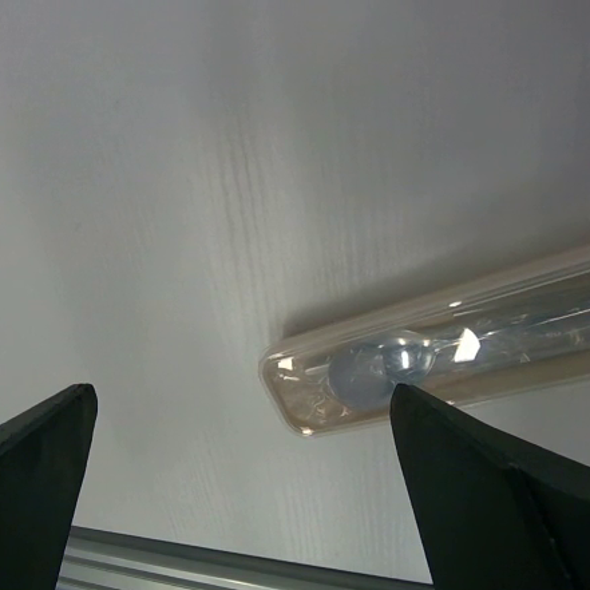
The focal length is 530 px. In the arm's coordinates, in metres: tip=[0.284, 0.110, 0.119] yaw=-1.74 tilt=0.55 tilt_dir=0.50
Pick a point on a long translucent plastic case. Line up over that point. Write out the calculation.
Long translucent plastic case: pixel (585, 313)
Going straight down, the gripper lands at: (329, 272)
Gap right in the picture ≈ 0.104 m
Gap up in the picture ≈ -0.002 m
Picture right, in the arm's axes = (cos(yaw), sin(yaw)) = (cos(-1.74), sin(-1.74)) = (-0.168, -0.986)
Picture up, in the arm's axes = (-sin(yaw), cos(yaw)) = (0.986, -0.168)
Move = gap right × picture right + gap up × picture up = 0.104 × (-0.168, -0.986) + (-0.002) × (0.986, -0.168) = (-0.019, -0.102) m
Target = tip + move = (0.284, 0.110) + (-0.019, -0.102) = (0.265, 0.008) m
Length of the move = √((-0.019)² + (-0.102)²) = 0.104 m
Lined up to begin with (within 0.02 m)? 0.104 ≥ 0.02, so no
